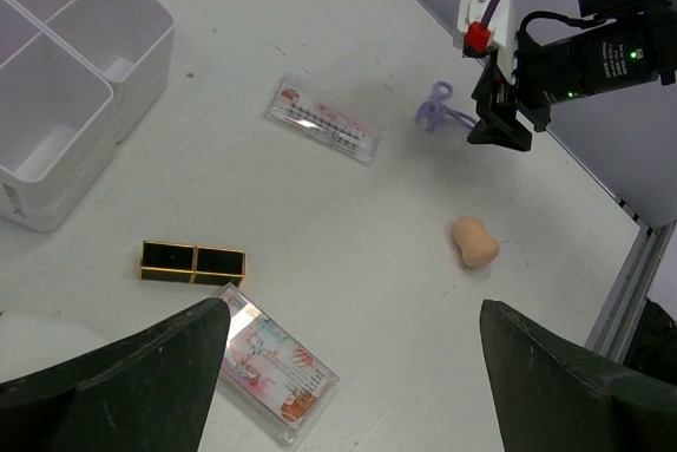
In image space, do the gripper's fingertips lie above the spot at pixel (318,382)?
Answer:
yes
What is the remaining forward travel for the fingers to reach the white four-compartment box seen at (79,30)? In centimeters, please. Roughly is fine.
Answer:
26
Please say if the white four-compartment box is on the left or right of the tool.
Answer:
left
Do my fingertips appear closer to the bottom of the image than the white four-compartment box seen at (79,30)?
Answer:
yes
